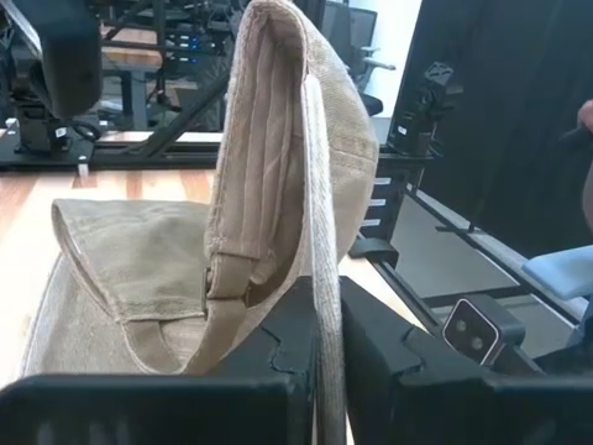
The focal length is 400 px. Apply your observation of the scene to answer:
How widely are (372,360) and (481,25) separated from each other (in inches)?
99.63

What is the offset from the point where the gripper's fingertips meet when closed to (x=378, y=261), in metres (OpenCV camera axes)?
(0.082, 0.023, 0.334)

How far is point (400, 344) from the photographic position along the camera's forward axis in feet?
0.223

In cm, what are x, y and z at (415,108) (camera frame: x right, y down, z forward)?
(20.7, -19.9, 70.1)

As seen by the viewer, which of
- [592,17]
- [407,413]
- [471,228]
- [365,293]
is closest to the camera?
[407,413]

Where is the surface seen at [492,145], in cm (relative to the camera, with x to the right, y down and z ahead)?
(105.9, -41.8, 217.9)

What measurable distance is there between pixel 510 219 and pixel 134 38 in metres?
2.148

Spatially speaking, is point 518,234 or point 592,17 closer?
point 592,17

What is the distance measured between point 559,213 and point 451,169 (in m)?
0.714

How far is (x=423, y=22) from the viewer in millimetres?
2547

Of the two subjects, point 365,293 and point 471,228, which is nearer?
point 365,293

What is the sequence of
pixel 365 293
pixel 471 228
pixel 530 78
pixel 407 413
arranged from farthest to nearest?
pixel 471 228, pixel 530 78, pixel 365 293, pixel 407 413

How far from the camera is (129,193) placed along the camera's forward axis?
51.2cm

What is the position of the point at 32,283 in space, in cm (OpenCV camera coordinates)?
(-23.0, 5.3, 34.1)

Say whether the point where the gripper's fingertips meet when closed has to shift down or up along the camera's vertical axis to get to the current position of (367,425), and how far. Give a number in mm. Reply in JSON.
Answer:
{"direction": "down", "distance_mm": 18}

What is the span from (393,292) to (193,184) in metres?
0.315

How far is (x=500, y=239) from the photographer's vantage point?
2193 millimetres

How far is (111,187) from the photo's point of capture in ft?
1.716

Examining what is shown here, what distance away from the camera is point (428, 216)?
250.7 cm

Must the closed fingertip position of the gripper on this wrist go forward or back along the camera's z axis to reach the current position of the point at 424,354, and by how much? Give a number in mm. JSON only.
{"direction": "back", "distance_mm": 45}

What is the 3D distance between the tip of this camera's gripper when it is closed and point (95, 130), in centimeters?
60.0

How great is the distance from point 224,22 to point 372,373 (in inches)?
76.69

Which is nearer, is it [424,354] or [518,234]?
[424,354]

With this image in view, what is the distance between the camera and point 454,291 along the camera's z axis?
1.827 m

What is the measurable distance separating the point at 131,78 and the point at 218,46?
1.342 ft

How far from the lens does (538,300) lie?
1.833 metres

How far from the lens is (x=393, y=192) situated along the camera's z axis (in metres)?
0.739
